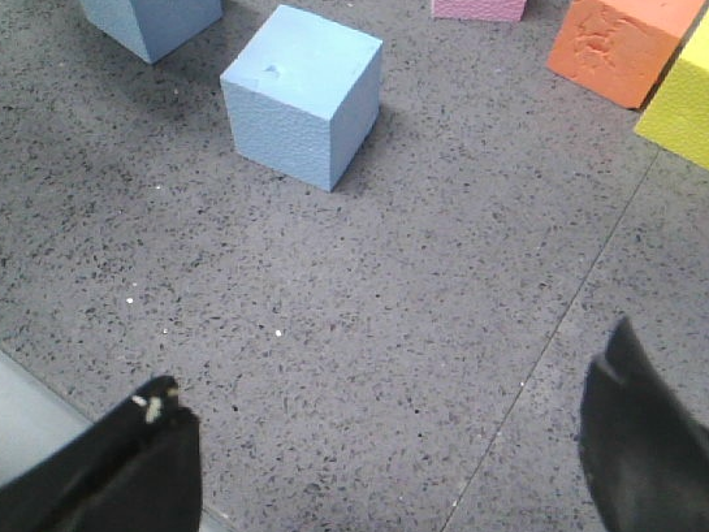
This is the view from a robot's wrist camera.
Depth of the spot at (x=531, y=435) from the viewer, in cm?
28.8
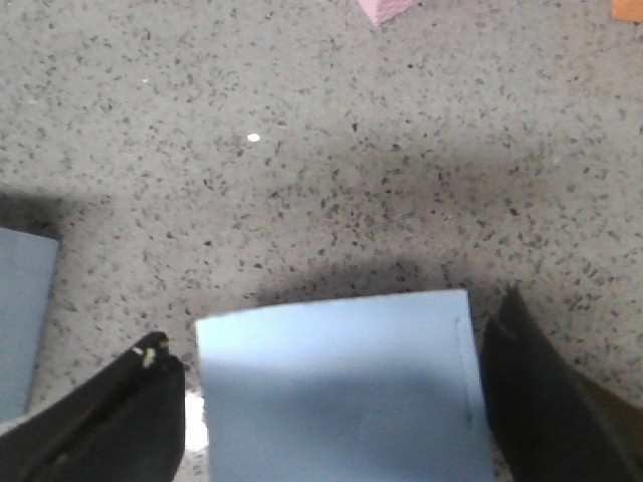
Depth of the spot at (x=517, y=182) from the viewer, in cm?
16.8
